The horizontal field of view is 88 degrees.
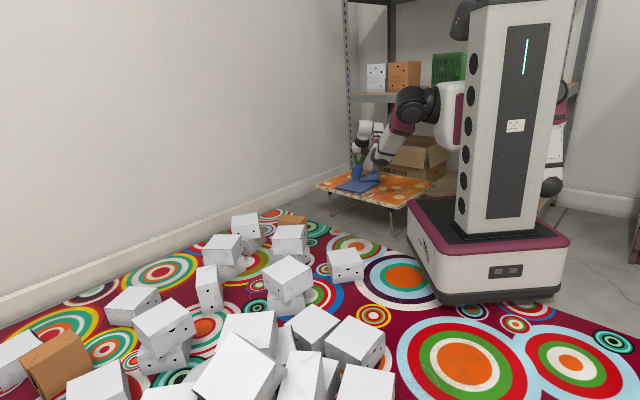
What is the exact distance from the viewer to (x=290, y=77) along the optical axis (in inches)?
73.74

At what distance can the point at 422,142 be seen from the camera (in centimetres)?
200.1

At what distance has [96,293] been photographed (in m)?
1.31

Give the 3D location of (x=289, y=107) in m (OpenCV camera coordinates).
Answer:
(-0.176, -0.535, 1.913)

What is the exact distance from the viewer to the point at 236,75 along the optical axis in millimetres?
1635

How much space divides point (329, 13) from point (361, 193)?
1178 millimetres

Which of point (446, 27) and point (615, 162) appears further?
point (446, 27)

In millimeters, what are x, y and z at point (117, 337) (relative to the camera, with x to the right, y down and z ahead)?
(-658, 447, 1075)

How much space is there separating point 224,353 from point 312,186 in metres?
1.58

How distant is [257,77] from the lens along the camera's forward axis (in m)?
1.72

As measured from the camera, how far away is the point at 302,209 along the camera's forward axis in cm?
191.8

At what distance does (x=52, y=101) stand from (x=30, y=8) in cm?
28.9

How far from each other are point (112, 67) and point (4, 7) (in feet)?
1.03

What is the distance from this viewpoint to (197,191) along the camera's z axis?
1.62 meters

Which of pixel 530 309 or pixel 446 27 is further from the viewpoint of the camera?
pixel 446 27

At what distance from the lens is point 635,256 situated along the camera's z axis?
1.19 meters

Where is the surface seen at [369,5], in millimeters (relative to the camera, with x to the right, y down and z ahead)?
(311, -1220, 2077)

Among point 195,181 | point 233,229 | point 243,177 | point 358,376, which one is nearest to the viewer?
point 358,376

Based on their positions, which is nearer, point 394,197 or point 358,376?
point 358,376

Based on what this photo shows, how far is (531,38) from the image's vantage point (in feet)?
2.61

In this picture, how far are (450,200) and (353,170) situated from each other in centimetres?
52.8

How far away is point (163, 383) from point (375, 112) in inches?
77.30

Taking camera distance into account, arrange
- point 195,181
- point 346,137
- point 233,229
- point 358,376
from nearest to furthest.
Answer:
point 358,376 → point 233,229 → point 195,181 → point 346,137
